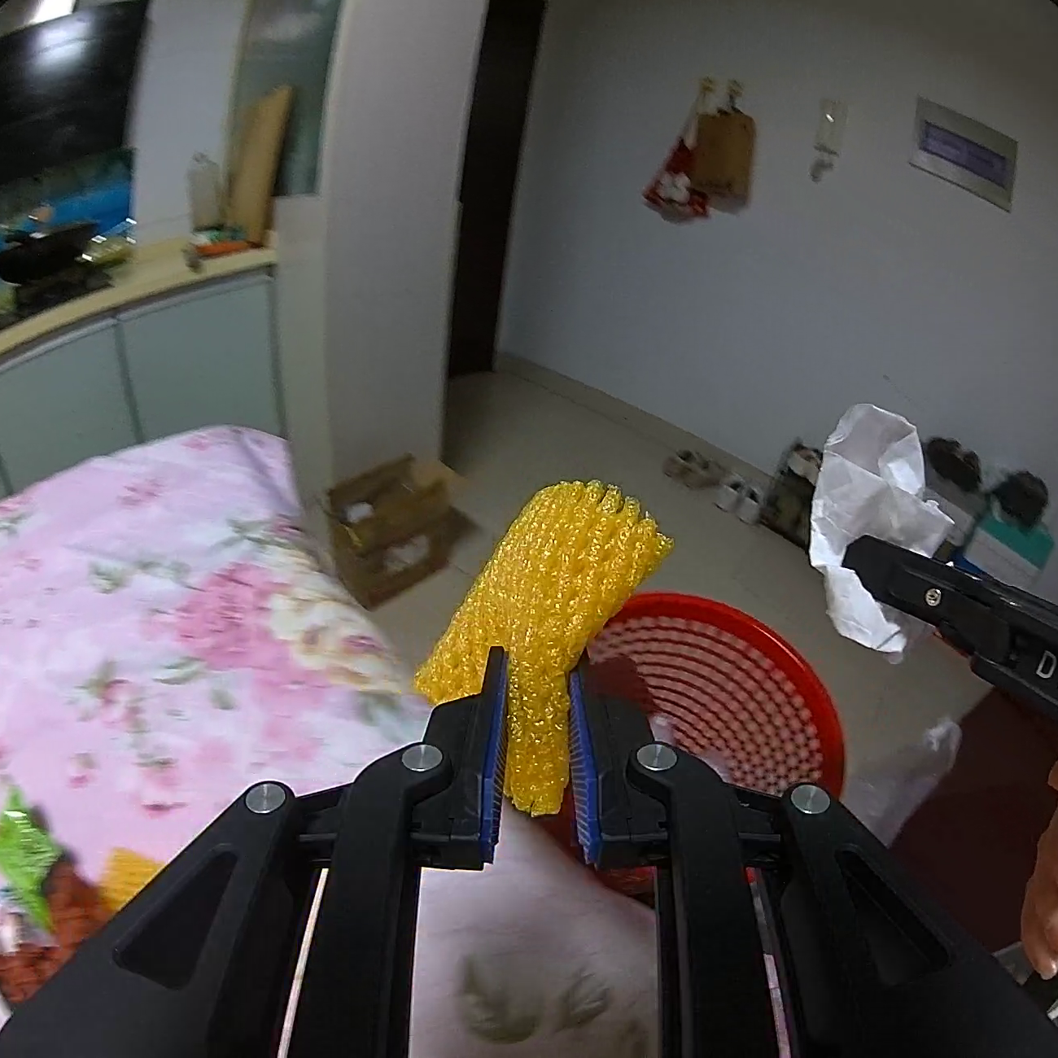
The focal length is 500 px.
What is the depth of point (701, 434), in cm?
195.9
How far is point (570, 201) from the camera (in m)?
1.807
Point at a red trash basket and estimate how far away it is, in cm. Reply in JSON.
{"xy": [736, 652], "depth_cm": 34.4}
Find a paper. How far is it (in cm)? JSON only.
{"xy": [882, 522], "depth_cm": 13.2}
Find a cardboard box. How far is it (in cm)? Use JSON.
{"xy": [394, 522], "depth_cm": 107.3}
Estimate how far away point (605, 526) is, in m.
0.116
